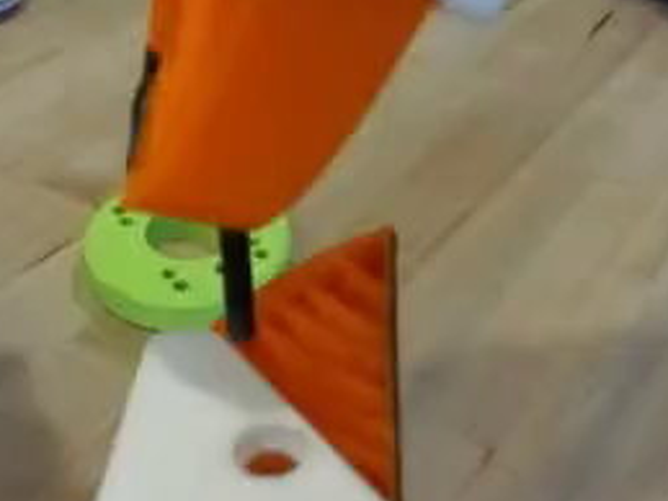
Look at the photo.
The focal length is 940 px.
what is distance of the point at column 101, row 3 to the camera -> Approximately 61.0 cm.
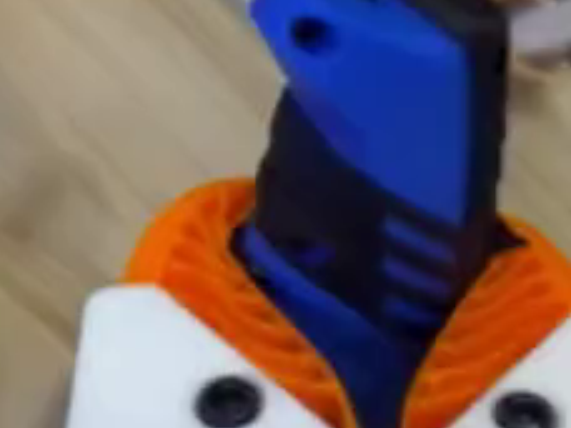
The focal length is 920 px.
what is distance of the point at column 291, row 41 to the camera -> Approximately 16.3 cm.
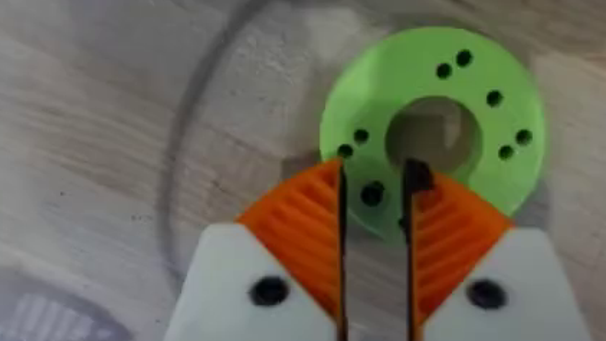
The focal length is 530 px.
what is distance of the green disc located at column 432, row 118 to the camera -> Approximately 21.0 cm.
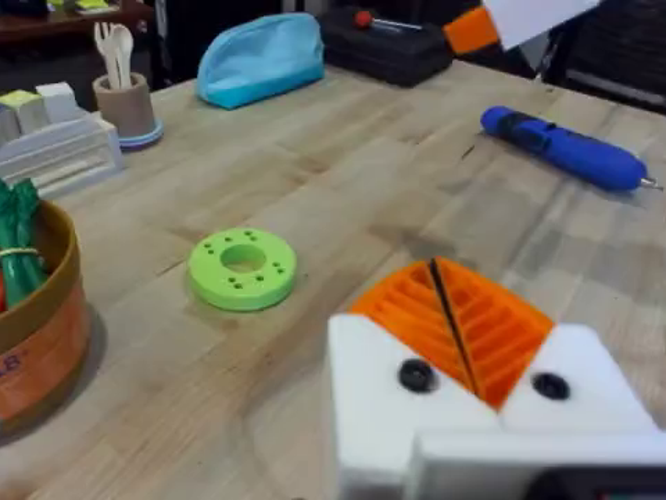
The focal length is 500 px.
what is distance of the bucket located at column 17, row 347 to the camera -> Approximately 25.4 cm.
